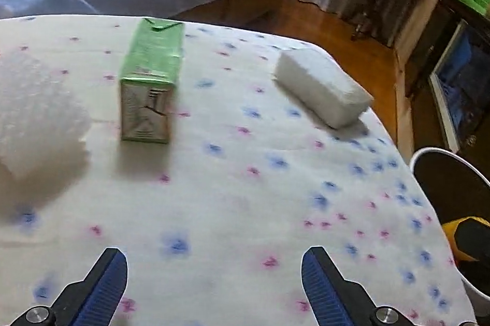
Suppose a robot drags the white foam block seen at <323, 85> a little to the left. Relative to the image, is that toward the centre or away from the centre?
toward the centre

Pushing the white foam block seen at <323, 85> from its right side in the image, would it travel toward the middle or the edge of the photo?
the middle

